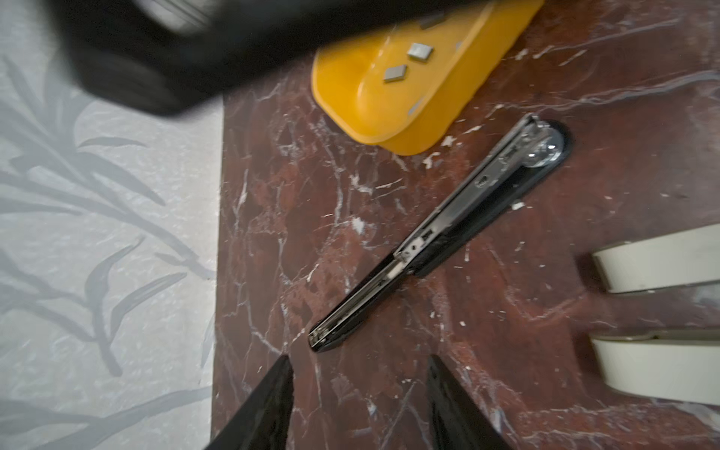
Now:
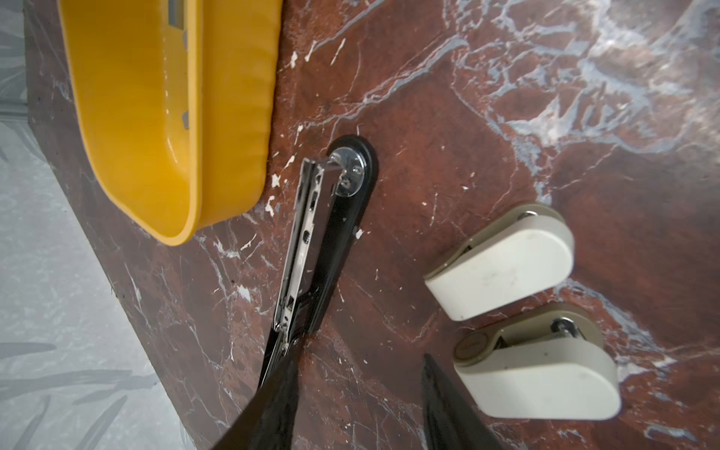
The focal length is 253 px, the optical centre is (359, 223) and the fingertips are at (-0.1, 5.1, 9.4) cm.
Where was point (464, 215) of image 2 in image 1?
[651, 218]
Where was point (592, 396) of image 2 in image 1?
out of view
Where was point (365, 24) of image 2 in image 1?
[612, 43]
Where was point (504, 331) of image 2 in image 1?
[665, 332]
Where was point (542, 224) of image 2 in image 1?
out of view
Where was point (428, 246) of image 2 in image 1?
[594, 235]
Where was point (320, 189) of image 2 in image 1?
[521, 147]
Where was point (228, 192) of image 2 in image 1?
[421, 129]
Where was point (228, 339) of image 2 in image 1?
[315, 261]
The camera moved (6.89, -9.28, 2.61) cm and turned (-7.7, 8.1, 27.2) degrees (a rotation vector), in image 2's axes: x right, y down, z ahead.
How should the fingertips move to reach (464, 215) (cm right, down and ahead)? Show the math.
In image 1: (651, 218)
Lens distortion: small
Corrected for the turn = (651, 218) rotated by (7.7, -8.1, -27.2) degrees = (553, 74)
Parallax in y = 74 - 215 = -141 px
Pixels from centre = 74 - 223 = -149 px
Depth = (focal length * move down - pixels from centre * move ahead) / parallax = (253 * (-9.28) - (-149) * 2.61) / (-141) = (-2347.84 - (-388.89)) / (-141) = -1958.95 / (-141) = 13.9 cm
Right of the camera = (x - centre x) * depth / focal length = (464 - 359) * 13.9 / 253 = 5.8 cm
Down from the camera = (y - centre y) * depth / focal length = (215 - 223) * 13.9 / 253 = -0.4 cm
From the fingertips = (right, down, depth) - fingertips = (5.8, -0.4, 13.9) - (-0.1, 5.1, 9.4) = (5.9, -5.5, 4.5) cm
Between the fingers? no
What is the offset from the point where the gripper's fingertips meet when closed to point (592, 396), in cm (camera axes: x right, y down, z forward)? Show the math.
In image 1: out of view, so can't triangulate
Estimated depth ~ 9.1 cm
Right of the camera ~ 8.4 cm
Down from the camera ~ 5.8 cm
From the fingertips = (right, down, depth) - fingertips = (8.4, 5.8, 9.1) - (-0.1, 5.1, 9.4) = (8.5, 0.7, -0.3) cm
Between the fingers? no
